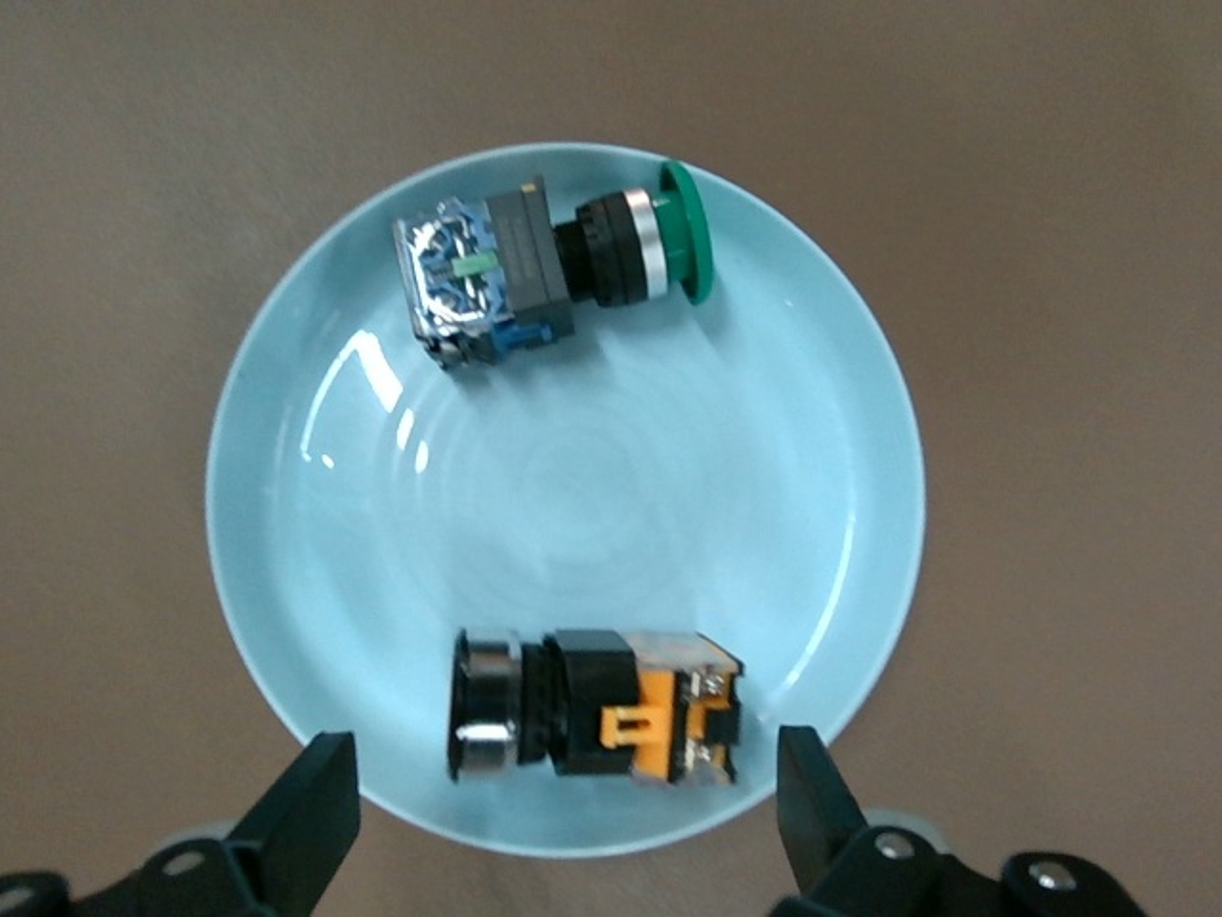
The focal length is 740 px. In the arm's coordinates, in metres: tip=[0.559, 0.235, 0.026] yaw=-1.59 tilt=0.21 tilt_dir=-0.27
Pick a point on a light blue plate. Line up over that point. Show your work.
Light blue plate: at (701, 469)
Spot straight below the gripper: (570, 746)
Error right in the image ≈ 0.037 m
Error up in the image ≈ 0.066 m
Image right, in the arm's axes = (cos(yaw), sin(yaw)) = (cos(-1.59), sin(-1.59)) = (-0.019, -1.000)
Image up, in the arm's axes = (-sin(yaw), cos(yaw)) = (1.000, -0.019)
Move = error right × image right + error up × image up = 0.037 × (-0.019, -1.000) + 0.066 × (1.000, -0.019) = (0.065, -0.038) m
New position = tip + move = (0.559, 0.235) + (0.065, -0.038) = (0.624, 0.197) m
Distance to move = √(0.065² + (-0.038)²) = 0.075 m
Lined up before moving (within 0.02 m)? 0.075 ≥ 0.02, so no
